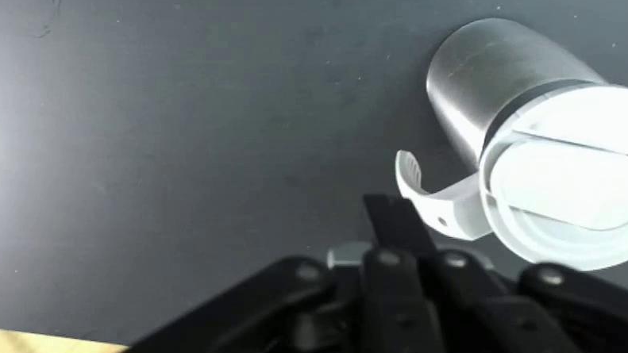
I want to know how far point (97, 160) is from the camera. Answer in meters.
about 0.543 meters
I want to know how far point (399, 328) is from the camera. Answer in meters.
about 0.097 meters
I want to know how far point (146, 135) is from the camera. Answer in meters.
about 0.529 meters
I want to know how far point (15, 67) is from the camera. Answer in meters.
about 0.514 meters
